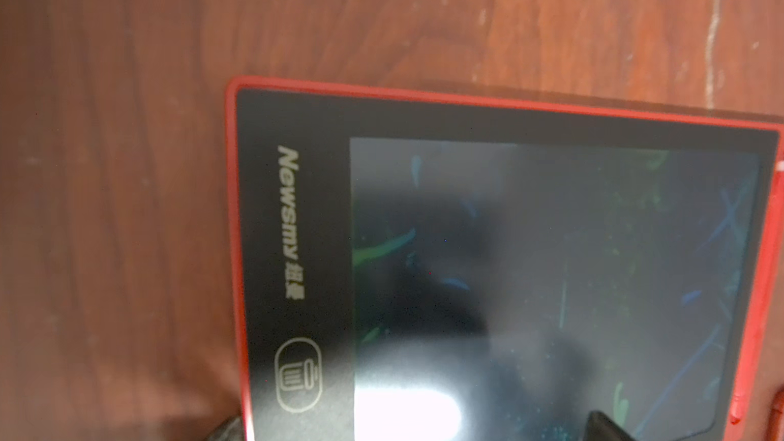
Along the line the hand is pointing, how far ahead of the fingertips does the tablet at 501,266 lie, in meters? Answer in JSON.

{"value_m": 0.026}

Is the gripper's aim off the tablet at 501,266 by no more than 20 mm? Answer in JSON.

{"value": false}

